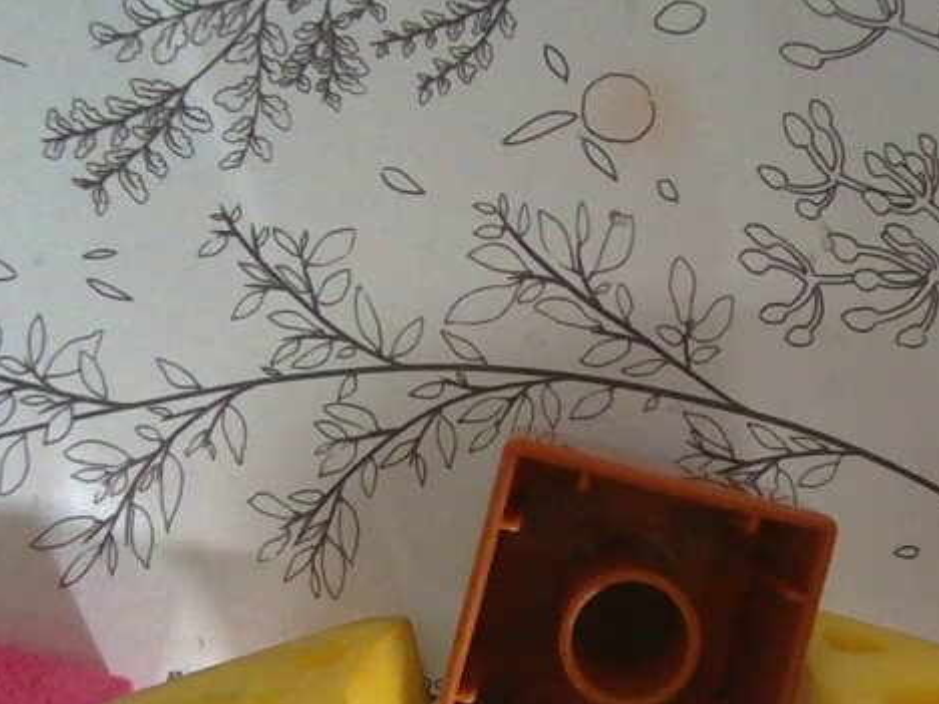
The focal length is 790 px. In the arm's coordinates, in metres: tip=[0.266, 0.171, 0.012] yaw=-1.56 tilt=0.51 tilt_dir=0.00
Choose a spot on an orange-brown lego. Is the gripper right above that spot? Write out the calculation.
Orange-brown lego: at (629, 642)
Spot straight below the gripper: (583, 648)
Offset right in the picture ~ 0.005 m
Offset up in the picture ~ 0.003 m
Picture right, in the arm's axes = (cos(yaw), sin(yaw)) = (cos(-1.56), sin(-1.56)) = (0.011, -1.000)
Picture up, in the arm's axes = (-sin(yaw), cos(yaw)) = (1.000, 0.011)
Move = offset right * picture right + offset up * picture up = 0.005 * (0.011, -1.000) + 0.003 * (1.000, 0.011) = (0.003, -0.005) m
Target = tip + move = (0.266, 0.171) + (0.003, -0.005) = (0.269, 0.166) m
Distance to move = sqrt(0.003**2 + (-0.005)**2) = 0.006 m
Lined up (within 0.02 m)? 0.006 < 0.02, so yes
